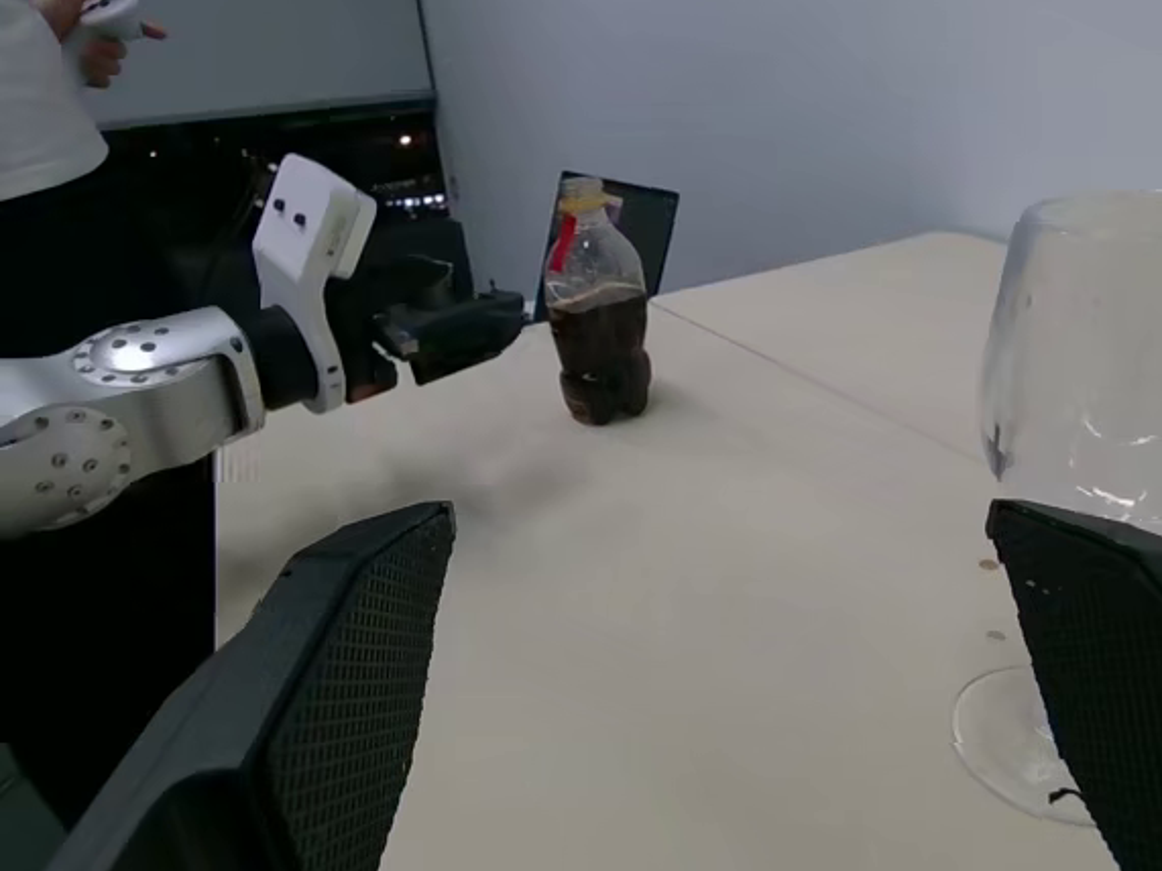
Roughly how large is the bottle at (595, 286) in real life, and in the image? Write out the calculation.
Actual span ≈ 15.0 cm
Opposite edges: (589, 179), (603, 425)
Span in pixels = √((603 − 589)² + (425 − 179)²) = 246 px
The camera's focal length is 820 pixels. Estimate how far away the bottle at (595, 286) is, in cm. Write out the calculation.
Depth = focal length × actual span / span in pixels = 820 × 15.0 / 246 = 50.0 cm
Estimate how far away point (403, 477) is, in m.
0.468
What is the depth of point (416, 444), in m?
0.503
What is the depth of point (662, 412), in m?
0.533
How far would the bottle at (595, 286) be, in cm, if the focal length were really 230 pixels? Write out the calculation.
Depth = focal length × actual span / span in pixels = 230 × 15.0 / 246 = 14.0 cm
